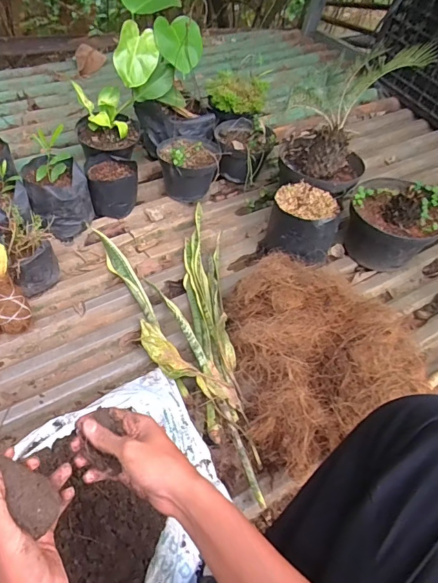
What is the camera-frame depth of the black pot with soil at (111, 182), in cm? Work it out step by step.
Opposite edges: (111, 155), (111, 218)
Real span parallel to the image plane ≈ 16.9 cm
Span in the image = 218 − 155 = 63 px
Focal length ≈ 420 px
Depth = focal length × real span ÷ span in the image = 420 × 16.9 ÷ 63 = 112.7 cm
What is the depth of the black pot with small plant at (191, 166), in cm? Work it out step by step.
Opposite edges: (188, 138), (188, 204)
Real span parallel to the image plane ≈ 18.6 cm
Span in the image = 204 − 138 = 66 px
Depth = focal length × real span ÷ span in the image = 420 × 18.6 ÷ 66 = 118.4 cm
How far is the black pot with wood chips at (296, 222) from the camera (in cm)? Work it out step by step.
Opposite edges: (313, 186), (294, 256)
Real span parallel to the image plane ≈ 18.0 cm
Span in the image = √((313 − 294)² + (256 − 186)²) = 73 px
Depth = focal length × real span ÷ span in the image = 420 × 18.0 ÷ 73 = 103.6 cm
